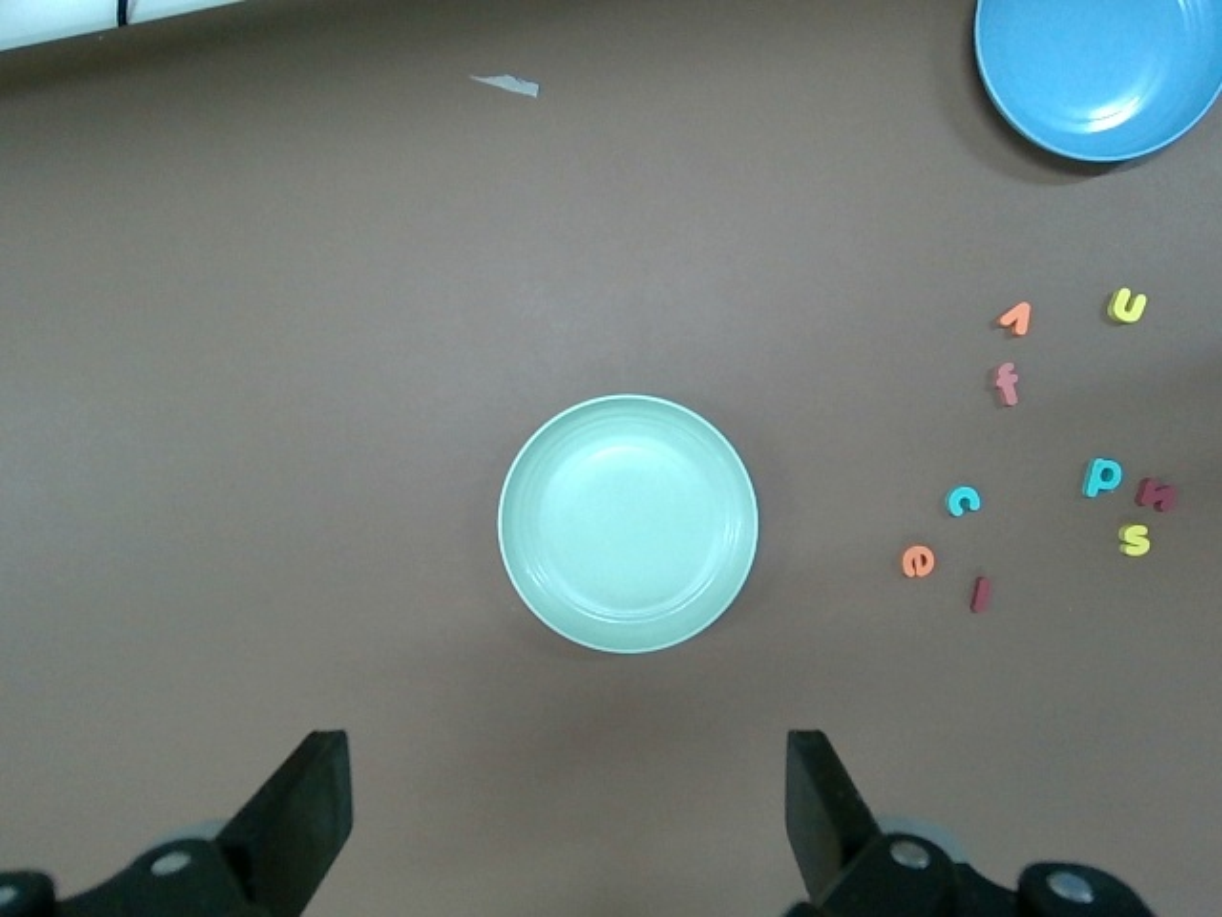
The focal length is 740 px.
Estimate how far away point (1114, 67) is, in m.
0.57
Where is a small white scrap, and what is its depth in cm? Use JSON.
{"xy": [510, 85], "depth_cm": 57.1}
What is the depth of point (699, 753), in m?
0.59
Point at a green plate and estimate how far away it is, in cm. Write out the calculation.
Pixel: (631, 516)
Opposite edges: (499, 524), (757, 524)
Apparent size = 757 - 499 = 258 px
Physical size: about 19.6 cm
Depth = focal length * physical size / apparent size = 740 * 19.6 / 258 = 56.2 cm
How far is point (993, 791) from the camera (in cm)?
59.8
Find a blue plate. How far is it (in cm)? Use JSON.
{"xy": [1100, 81], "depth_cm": 57.0}
